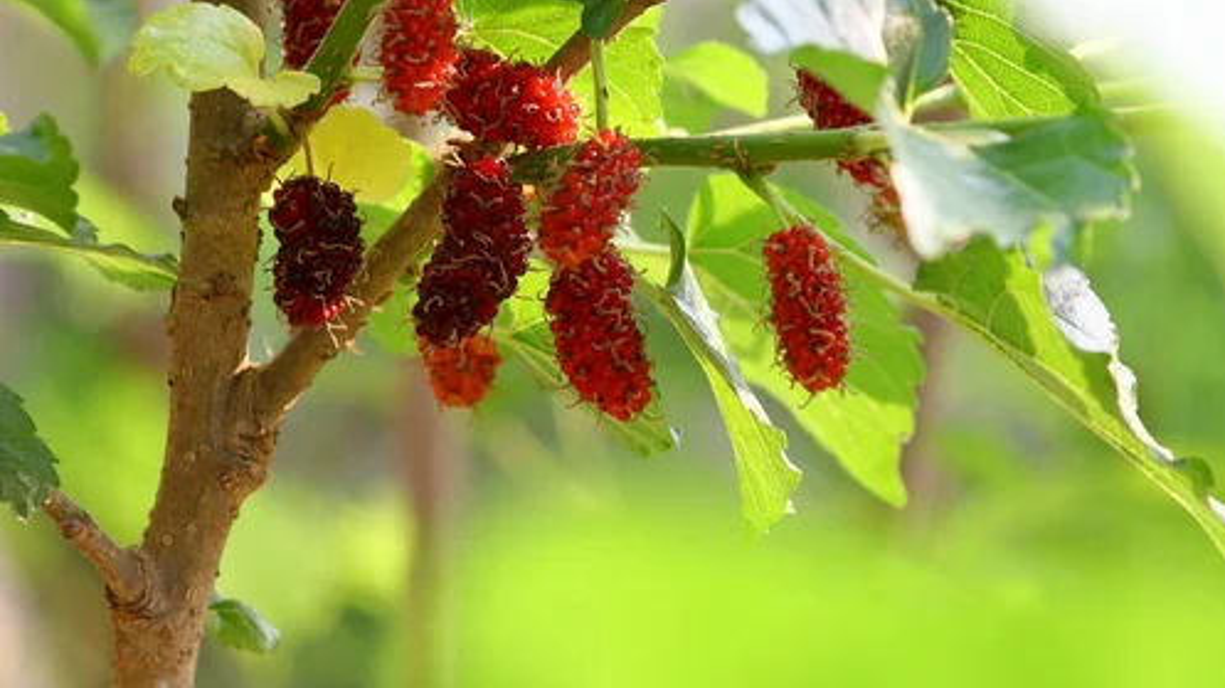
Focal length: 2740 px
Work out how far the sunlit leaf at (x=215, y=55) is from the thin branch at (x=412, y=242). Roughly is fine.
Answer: 4 centimetres
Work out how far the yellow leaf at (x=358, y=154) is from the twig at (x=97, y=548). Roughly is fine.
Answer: 6 centimetres
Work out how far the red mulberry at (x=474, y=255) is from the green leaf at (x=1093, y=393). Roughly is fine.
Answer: 8 centimetres
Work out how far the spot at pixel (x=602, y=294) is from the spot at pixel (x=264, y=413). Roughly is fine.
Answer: 6 centimetres
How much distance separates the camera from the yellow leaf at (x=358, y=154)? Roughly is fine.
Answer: 38 centimetres
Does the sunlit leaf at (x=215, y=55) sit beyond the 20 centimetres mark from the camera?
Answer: yes
